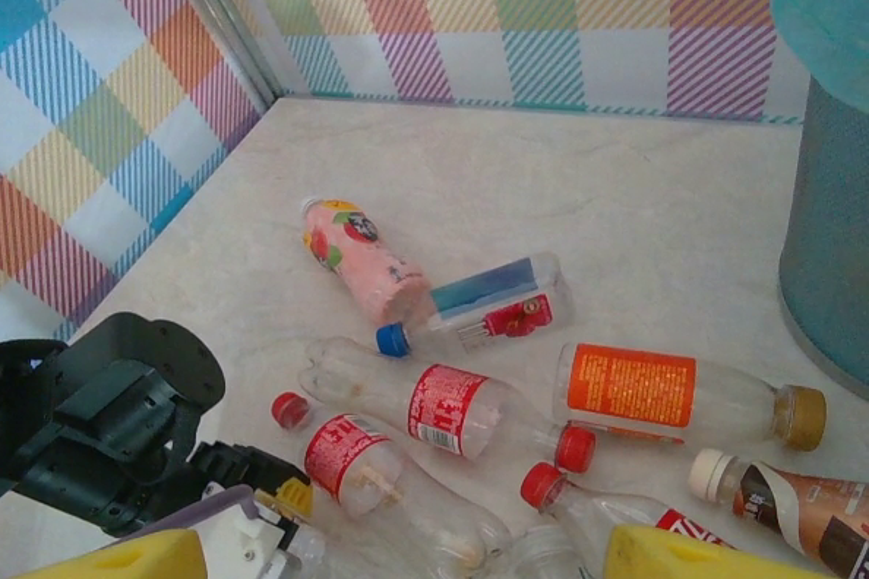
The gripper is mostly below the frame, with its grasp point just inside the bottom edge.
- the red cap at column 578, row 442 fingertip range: 12.2 in
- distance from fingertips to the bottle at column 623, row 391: 12.3 in
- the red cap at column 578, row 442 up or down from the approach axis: down
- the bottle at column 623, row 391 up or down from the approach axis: down
